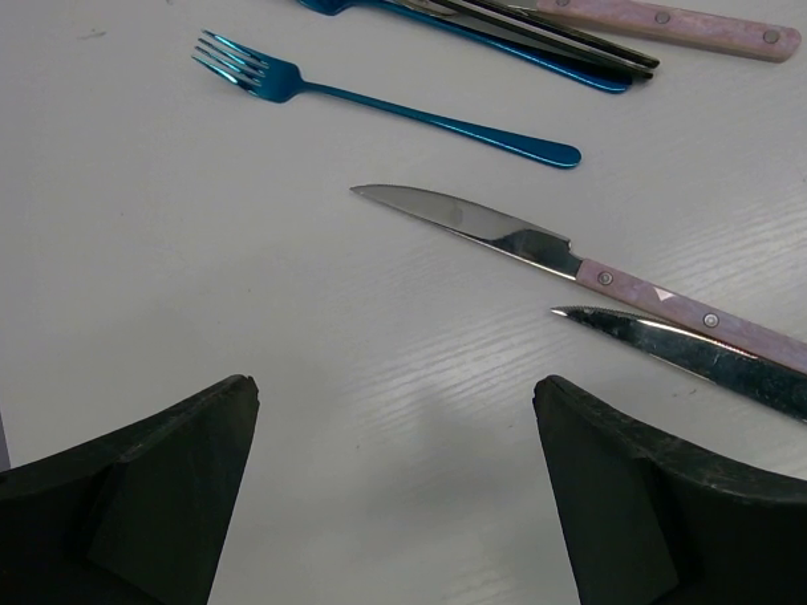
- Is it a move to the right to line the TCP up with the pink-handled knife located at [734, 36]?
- Yep.
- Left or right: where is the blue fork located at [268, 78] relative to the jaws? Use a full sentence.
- Relative to the end effector, the blue fork located at [268, 78] falls on the left.
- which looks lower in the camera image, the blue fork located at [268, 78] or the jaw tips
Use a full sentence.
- In the camera image, the jaw tips appear lower than the blue fork located at [268, 78].
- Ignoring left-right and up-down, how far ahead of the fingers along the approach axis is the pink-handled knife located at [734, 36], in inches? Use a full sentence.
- The remaining forward travel before the fingers are even with the pink-handled knife located at [734, 36] is 6.4 inches.
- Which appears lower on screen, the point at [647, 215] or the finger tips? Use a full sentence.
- The finger tips are lower in the picture.
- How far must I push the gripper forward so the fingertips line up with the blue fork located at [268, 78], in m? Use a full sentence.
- Along where the gripper points, the separation between its tips and the blue fork located at [268, 78] is 0.204 metres.
